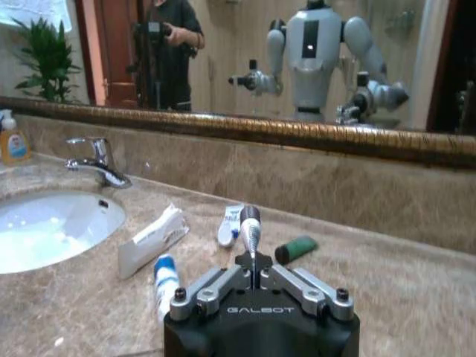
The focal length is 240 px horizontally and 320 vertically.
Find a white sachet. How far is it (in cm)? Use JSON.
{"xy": [153, 238], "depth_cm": 46.5}
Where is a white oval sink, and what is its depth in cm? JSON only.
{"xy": [44, 227], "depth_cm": 71.7}
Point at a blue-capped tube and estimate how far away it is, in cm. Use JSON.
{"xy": [165, 282], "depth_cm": 35.9}
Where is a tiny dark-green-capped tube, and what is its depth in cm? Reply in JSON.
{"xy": [295, 249], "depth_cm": 46.9}
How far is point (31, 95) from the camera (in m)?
1.180
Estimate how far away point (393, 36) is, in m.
2.491
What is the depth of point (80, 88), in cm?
162.9
